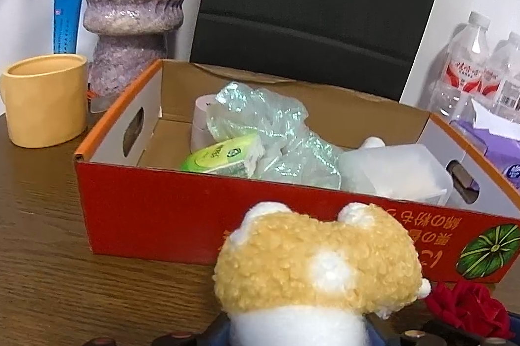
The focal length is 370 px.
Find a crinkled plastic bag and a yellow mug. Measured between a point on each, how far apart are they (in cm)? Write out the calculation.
Crinkled plastic bag: at (298, 155), depth ≈ 28.4 cm
Yellow mug: at (43, 91), depth ≈ 26.8 cm
Gap across the image ≈ 25.1 cm
Depth gap = 28.4 − 26.8 = 1.6 cm
Total distance = √(gap across the image² + depth gap²) = √(25.1² + 1.6²) = 25.2 cm
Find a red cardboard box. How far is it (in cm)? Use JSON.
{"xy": [148, 209], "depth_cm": 19.8}
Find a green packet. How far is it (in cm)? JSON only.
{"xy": [233, 158], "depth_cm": 26.1}
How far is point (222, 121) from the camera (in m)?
0.29
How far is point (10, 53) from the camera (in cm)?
44.5
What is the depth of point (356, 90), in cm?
41.4
